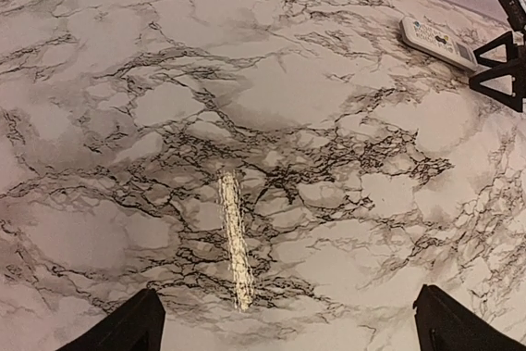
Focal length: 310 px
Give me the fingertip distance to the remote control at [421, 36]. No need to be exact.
Estimated at 37 centimeters.
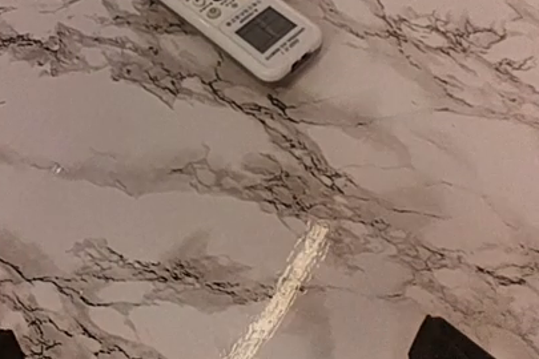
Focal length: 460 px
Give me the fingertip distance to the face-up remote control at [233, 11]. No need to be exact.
Estimated at 21 centimeters.
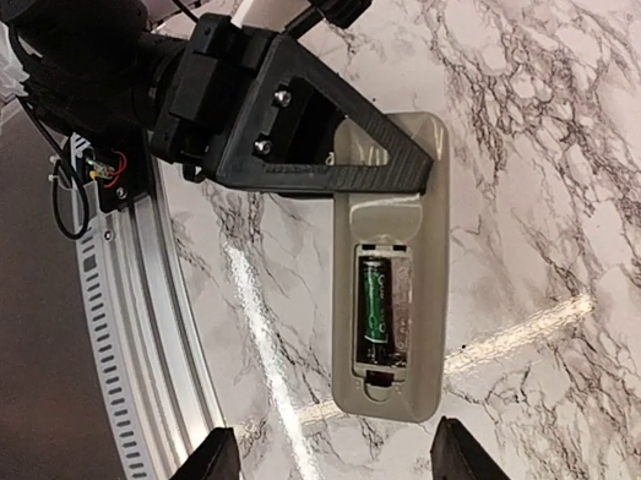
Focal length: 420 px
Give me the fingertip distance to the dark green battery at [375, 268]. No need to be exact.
Estimated at 9 centimeters.
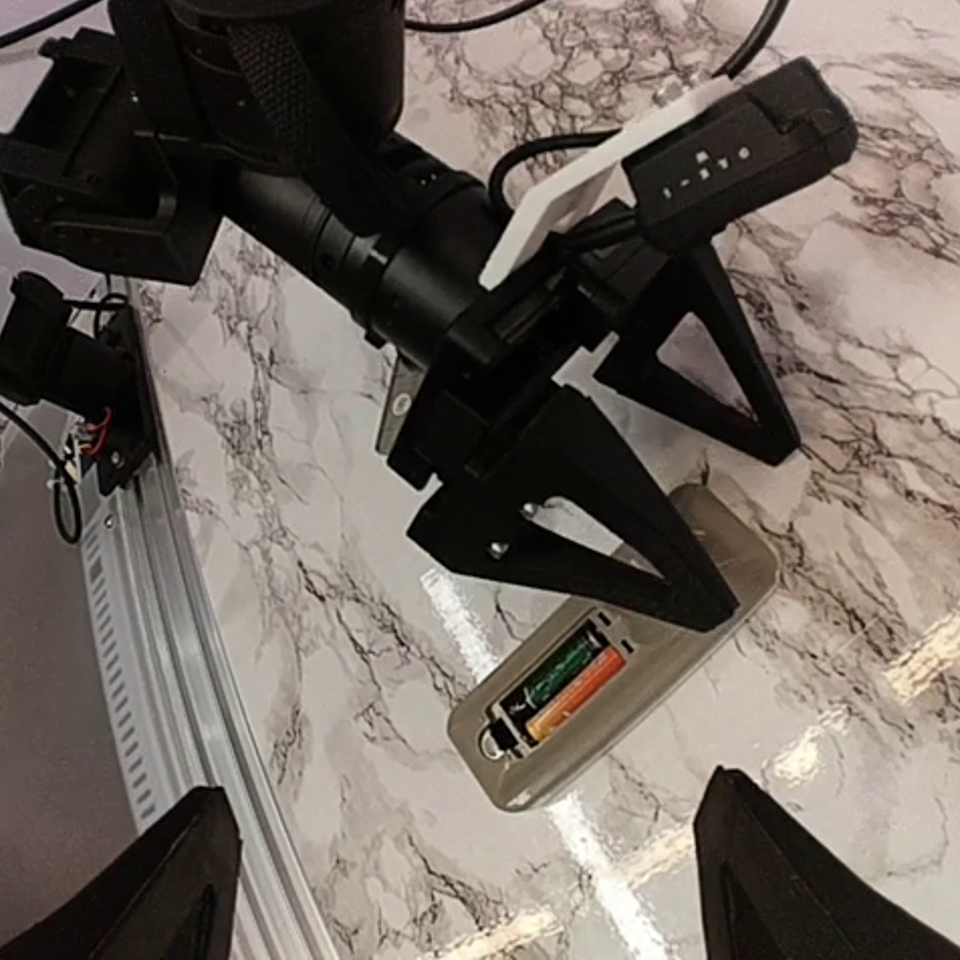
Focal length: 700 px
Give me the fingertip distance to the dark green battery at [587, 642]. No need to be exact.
Estimated at 14 centimeters.
